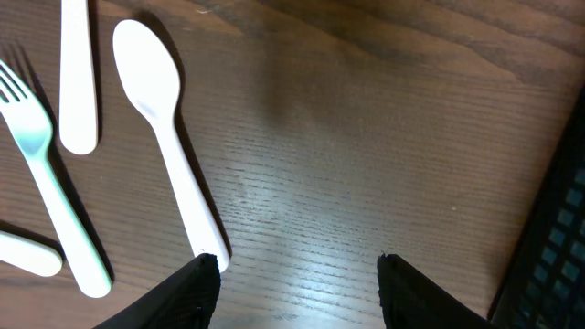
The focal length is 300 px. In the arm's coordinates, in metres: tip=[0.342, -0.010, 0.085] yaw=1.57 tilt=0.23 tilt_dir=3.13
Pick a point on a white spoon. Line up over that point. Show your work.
White spoon: at (29, 255)
Going straight down, the gripper lands at: (293, 184)
Gap right in the image: about -0.179 m
Gap up in the image: about -0.051 m
Image right, in the arm's axes = (cos(yaw), sin(yaw)) = (cos(1.57), sin(1.57)) = (0.001, 1.000)
Image up, in the arm's axes = (-sin(yaw), cos(yaw)) = (-1.000, 0.001)
Move = gap right * image right + gap up * image up = -0.179 * (0.001, 1.000) + (-0.051) * (-1.000, 0.001) = (0.051, -0.179) m
Goal = tip + move = (0.342, -0.010) + (0.051, -0.179) = (0.393, -0.189) m
Distance to move = sqrt(0.051^2 + (-0.179)^2) = 0.186 m
Lined up before moving (within 0.02 m)? 0.186 >= 0.02, so no
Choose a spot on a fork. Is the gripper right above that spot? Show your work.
Fork: at (23, 111)
Going straight down, the gripper lands at: (293, 184)
Gap right in the image: about -0.163 m
Gap up in the image: about 0.046 m
Image right, in the arm's axes = (cos(yaw), sin(yaw)) = (cos(1.57), sin(1.57)) = (0.001, 1.000)
Image up, in the arm's axes = (-sin(yaw), cos(yaw)) = (-1.000, 0.001)
Move = gap right * image right + gap up * image up = -0.163 * (0.001, 1.000) + 0.046 * (-1.000, 0.001) = (-0.046, -0.163) m
Goal = tip + move = (0.342, -0.010) + (-0.046, -0.163) = (0.296, -0.173) m
Distance to move = sqrt((-0.046)^2 + (-0.163)^2) = 0.169 m
Lined up (within 0.02 m)? 0.169 >= 0.02, so no
